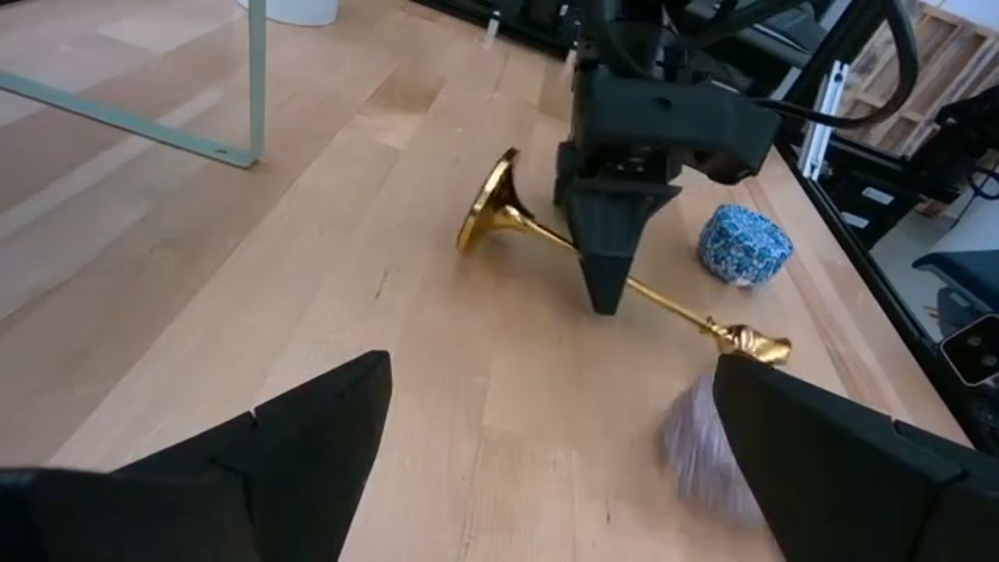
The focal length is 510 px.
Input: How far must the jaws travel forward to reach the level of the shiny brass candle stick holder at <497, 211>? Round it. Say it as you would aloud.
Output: Twenty centimetres.
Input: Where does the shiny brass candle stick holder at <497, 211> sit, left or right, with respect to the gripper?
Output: Left.
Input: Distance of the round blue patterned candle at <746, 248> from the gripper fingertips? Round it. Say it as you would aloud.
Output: Thirty-one centimetres.
